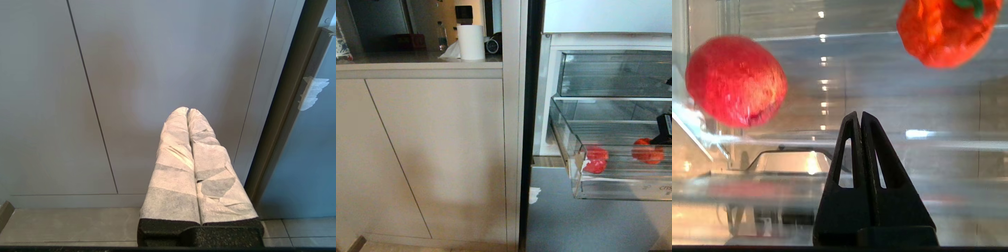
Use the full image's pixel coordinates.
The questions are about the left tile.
Q: Camera distance of the cabinet located at (30, 97)?
A: 24.5 inches
Q: checking depth order, point (234, 119) or point (252, 55) nearer the camera?
A: point (252, 55)
Q: camera to point (58, 90) distance pls
A: 24.2 inches
Q: Camera distance of point (155, 91)?
A: 24.7 inches
Q: What distance separates point (115, 116) from the camera?
A: 26.7 inches
Q: What depth would a depth sensor at the camera report for point (282, 150)?
A: 26.4 inches
Q: Q: distance between point (58, 90) and the cabinet located at (30, 97)?
A: 3.3 inches
